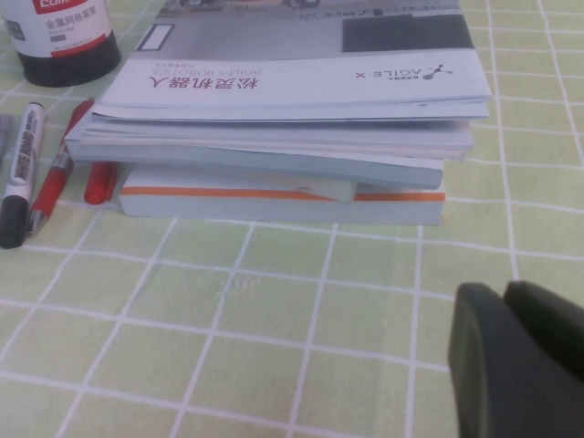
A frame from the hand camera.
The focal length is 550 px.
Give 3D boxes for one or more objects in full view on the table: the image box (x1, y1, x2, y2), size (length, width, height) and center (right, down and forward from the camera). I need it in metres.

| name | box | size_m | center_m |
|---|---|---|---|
| white paperback book | [119, 164, 445, 225] | [0.184, 0.020, 0.023] | [-0.008, -0.012, 0.320] |

